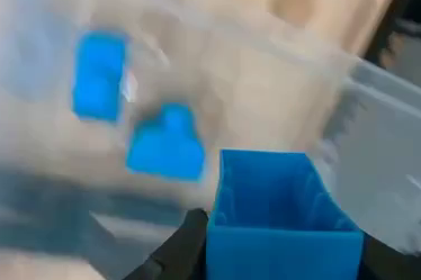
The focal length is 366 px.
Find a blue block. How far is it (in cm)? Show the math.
Position in the image: (280, 253)
Opposite edges: (208, 255), (361, 259)
Size in pixels = sqrt((361 - 208)**2 + (259 - 255)**2) = 153 px
Actual size ~ 3.2 cm
Distance from the camera = focal length * actual size / size in pixels = 366 * 3.2 / 153 = 7.7 cm
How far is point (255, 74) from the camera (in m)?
0.32
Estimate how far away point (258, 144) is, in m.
0.35
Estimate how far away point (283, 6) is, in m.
0.29
